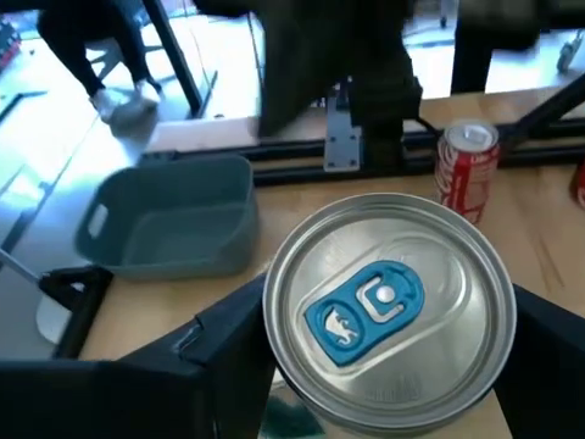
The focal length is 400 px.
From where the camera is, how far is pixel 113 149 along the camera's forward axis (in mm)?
2270

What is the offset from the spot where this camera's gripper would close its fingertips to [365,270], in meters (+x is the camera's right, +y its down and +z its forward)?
(-0.004, -0.009, -0.022)

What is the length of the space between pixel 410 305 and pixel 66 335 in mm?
495

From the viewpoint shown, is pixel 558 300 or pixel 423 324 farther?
pixel 558 300

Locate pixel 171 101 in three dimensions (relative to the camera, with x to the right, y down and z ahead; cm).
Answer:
(-72.6, -71.0, 246.1)

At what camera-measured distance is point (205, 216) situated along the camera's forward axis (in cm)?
56.2

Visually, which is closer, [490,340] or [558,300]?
[490,340]

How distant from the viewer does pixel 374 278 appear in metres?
0.085

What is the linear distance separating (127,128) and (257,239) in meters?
2.144

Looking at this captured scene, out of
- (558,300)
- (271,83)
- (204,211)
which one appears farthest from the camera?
(204,211)

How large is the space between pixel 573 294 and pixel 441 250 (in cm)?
40.5

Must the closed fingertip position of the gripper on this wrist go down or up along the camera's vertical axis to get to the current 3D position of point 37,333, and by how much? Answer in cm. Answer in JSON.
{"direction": "down", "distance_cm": 41.4}

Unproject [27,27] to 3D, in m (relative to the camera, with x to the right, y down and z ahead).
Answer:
(-2.086, -1.519, 3.318)

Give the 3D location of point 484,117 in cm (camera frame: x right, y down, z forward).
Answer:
(29.4, -15.6, 57.9)

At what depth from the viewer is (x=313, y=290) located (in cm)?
8.7

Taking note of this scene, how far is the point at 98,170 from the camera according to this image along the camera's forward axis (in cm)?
218.2

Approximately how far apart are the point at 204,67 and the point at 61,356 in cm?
243.5

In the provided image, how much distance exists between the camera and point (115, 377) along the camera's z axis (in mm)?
44

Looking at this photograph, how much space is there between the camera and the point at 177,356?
6.4cm

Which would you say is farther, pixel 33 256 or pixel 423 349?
pixel 33 256

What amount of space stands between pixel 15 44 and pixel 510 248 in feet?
13.120

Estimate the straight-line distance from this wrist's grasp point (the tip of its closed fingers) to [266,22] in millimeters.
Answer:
119

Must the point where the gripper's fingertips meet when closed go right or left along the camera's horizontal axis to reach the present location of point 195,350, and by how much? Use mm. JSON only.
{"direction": "left", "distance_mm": 36}

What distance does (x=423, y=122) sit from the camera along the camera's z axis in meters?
0.537

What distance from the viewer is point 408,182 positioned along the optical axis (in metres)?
0.534

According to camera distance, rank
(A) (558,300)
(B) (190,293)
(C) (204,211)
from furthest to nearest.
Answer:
1. (C) (204,211)
2. (B) (190,293)
3. (A) (558,300)

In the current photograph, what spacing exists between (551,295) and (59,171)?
2423 millimetres
